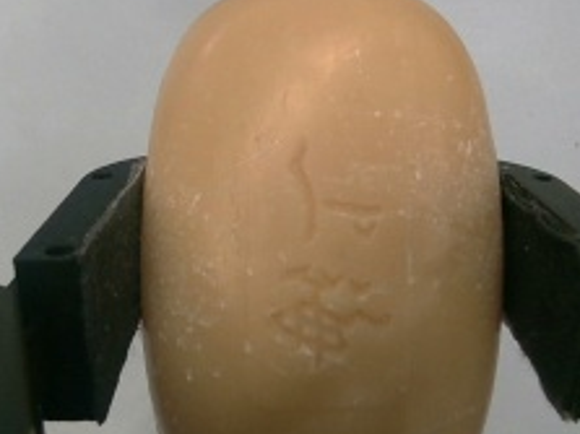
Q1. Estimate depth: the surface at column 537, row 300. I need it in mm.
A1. 86

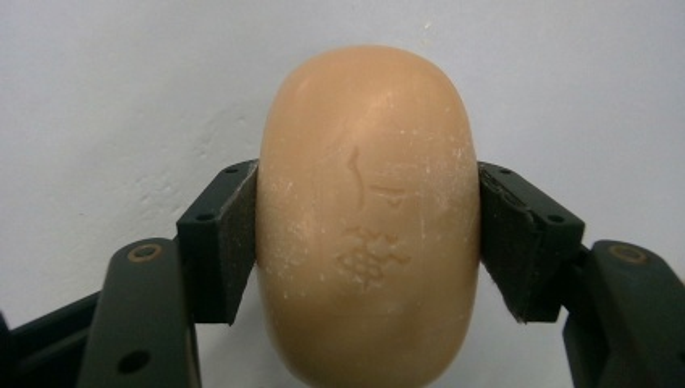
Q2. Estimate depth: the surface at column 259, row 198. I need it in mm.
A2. 87

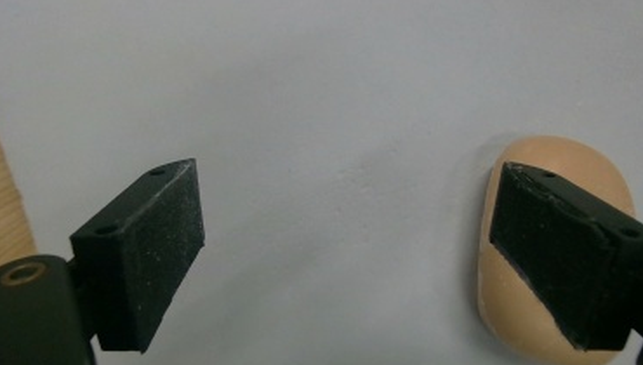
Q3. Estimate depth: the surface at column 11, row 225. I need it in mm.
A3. 154

